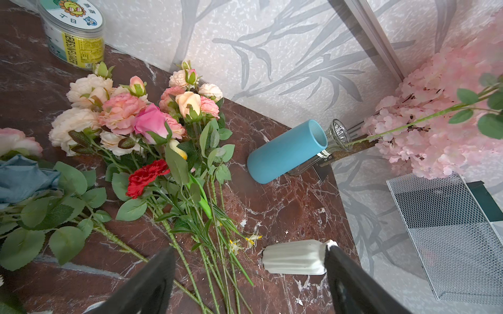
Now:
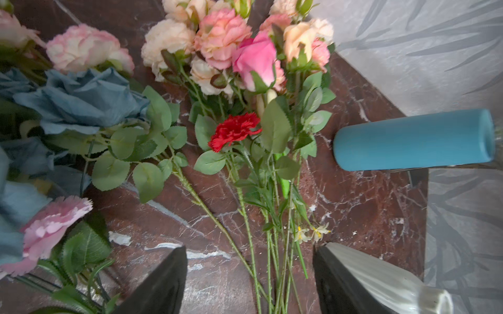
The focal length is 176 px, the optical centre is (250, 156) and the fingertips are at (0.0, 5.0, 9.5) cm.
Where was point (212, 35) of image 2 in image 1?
[113, 113]
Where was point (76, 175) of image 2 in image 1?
out of view
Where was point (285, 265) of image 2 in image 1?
[227, 280]
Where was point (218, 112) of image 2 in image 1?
[134, 167]
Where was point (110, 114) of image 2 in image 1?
[20, 190]
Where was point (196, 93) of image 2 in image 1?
[110, 156]
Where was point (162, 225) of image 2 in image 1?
[89, 286]
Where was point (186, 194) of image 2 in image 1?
[114, 247]
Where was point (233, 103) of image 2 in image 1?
[146, 157]
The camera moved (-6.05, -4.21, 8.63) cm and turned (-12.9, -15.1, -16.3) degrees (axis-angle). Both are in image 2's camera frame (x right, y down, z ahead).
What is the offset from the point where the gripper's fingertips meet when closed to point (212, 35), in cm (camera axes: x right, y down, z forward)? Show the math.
In image 1: (113, 113)
Lens distortion: small
With the camera's turn undone = (113, 113) rotated by (12.9, 15.1, 16.3) degrees = (187, 48)
Shift in x = 187 - 212 = -25 px
Pixels from centre = 187 - 250 = -63 px
Depth = (focal length * move right - pixels from centre * move ahead) / shift = (176 * (-6.05) - (-63) * 8.63) / (-25) = (-1064.8 - (-543.69)) / (-25) = -521.11 / (-25) = 20.8 cm
Right of the camera: about -4.4 cm
Down from the camera: about -13.4 cm
From the fingertips = (right, down, depth) - fingertips = (-4.4, -13.4, 20.8) - (0.0, 5.0, 9.5) = (-4.4, -18.4, 11.3) cm
Is that point where the fingertips would close? no
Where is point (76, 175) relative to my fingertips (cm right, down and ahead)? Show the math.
In image 1: out of view, so can't triangulate
Depth: about 17.9 cm
Right of the camera = (x - centre x) * depth / focal length = (76 - 250) * 17.9 / 176 = -17.7 cm
Down from the camera = (y - centre y) * depth / focal length = (175 - 156) * 17.9 / 176 = 1.9 cm
From the fingertips = (right, down, depth) - fingertips = (-17.7, 1.9, 17.9) - (0.0, 5.0, 9.5) = (-17.7, -3.1, 8.4) cm
Is that point where the fingertips would close? no
